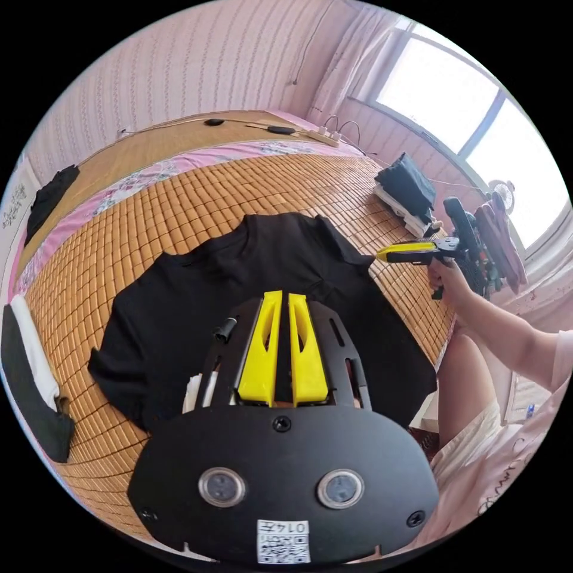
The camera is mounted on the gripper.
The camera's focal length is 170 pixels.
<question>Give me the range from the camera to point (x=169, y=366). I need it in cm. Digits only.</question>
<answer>19.4</answer>
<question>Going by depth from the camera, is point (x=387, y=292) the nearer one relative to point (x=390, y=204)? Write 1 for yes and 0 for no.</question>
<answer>1</answer>
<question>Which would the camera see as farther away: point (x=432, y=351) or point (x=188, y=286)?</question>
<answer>point (x=432, y=351)</answer>
